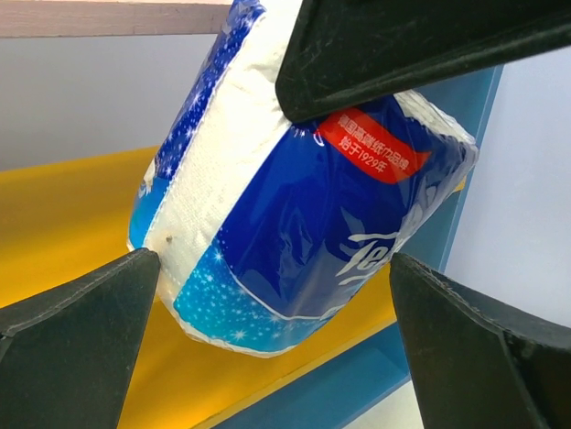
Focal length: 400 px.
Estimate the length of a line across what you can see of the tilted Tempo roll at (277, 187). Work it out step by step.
Real size ≈ 8.9 cm
Endpoints: (184, 103), (373, 274)
Size in pixels = √((373 − 184)² + (274 − 103)²) = 255 px
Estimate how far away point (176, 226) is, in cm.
14.2
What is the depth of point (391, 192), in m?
0.12
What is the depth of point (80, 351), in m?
0.10
